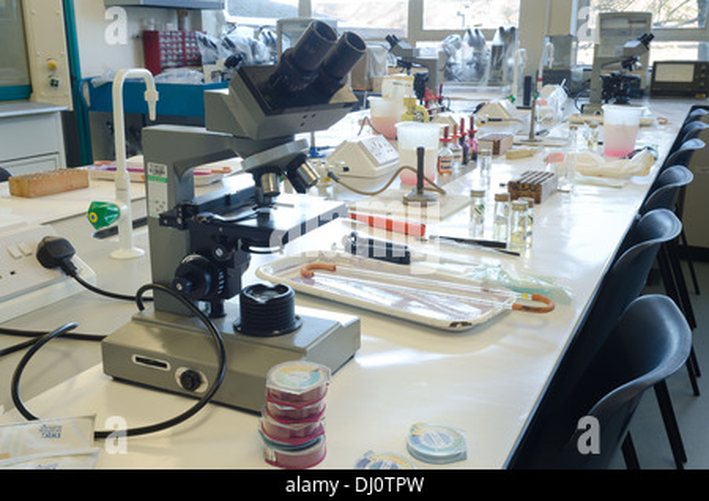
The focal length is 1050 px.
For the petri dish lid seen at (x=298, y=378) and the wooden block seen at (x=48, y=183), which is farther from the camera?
the wooden block
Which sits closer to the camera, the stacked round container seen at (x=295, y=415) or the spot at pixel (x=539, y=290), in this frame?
the stacked round container seen at (x=295, y=415)
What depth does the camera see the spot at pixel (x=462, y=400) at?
approx. 41.8 inches
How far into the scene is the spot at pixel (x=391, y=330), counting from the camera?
approx. 47.8 inches
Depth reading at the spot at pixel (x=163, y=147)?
approx. 43.5 inches
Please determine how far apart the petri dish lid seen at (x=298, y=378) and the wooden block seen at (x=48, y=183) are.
approx. 39.3 inches
